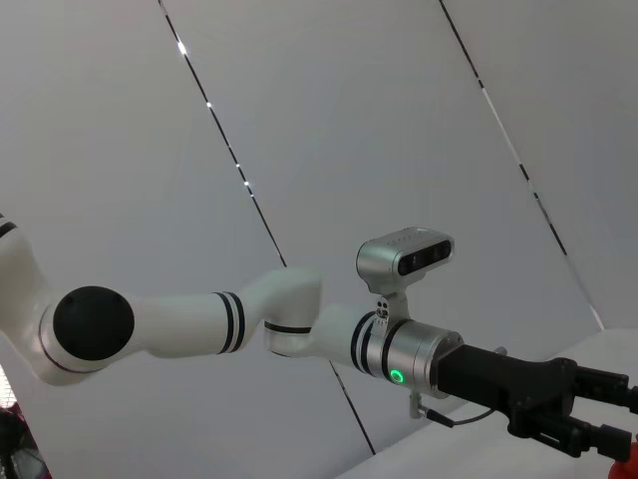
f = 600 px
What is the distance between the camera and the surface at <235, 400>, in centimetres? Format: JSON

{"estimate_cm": 89.4}

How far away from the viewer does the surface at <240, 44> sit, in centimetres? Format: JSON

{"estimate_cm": 93.5}

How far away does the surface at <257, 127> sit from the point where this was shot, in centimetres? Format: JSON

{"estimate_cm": 93.1}

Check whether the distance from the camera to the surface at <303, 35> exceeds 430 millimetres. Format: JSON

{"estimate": true}

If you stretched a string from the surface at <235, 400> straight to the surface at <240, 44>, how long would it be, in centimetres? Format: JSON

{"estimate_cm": 54.0}

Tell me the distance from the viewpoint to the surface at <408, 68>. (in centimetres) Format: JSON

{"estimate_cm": 96.9}

